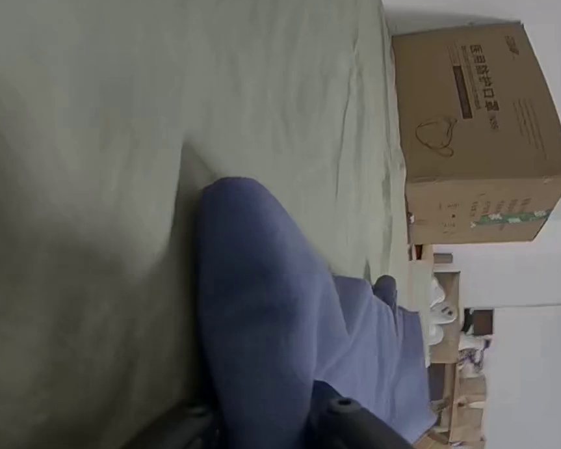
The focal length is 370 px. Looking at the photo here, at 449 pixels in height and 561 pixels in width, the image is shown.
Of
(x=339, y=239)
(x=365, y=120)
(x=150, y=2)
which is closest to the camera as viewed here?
(x=150, y=2)

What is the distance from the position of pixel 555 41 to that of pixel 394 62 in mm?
669

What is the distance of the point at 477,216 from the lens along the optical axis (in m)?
1.093

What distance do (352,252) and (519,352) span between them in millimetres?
3191

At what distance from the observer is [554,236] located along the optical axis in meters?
2.329

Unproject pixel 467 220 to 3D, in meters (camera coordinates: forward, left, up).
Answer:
(1.131, -0.621, 0.014)

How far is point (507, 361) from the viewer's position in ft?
8.527

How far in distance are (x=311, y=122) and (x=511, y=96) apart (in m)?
1.043

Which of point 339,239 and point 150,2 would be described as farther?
point 339,239

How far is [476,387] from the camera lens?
2.361 metres

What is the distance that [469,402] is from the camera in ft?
7.459

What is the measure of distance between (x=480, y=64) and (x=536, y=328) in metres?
2.607

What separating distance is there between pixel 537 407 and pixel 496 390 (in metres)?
0.427

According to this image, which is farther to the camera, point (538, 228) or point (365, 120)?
point (538, 228)

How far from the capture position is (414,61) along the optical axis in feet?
3.635

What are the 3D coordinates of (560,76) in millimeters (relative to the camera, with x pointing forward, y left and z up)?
(1152, -1143, 606)

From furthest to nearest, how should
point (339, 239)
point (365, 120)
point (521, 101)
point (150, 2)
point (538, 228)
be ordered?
point (538, 228) > point (521, 101) > point (365, 120) > point (339, 239) > point (150, 2)

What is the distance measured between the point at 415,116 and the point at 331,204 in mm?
923

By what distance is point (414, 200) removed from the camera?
105.4cm

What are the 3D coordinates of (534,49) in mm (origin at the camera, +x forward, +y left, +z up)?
(1077, -954, 658)

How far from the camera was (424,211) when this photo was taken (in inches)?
44.07

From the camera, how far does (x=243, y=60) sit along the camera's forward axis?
5.47 inches
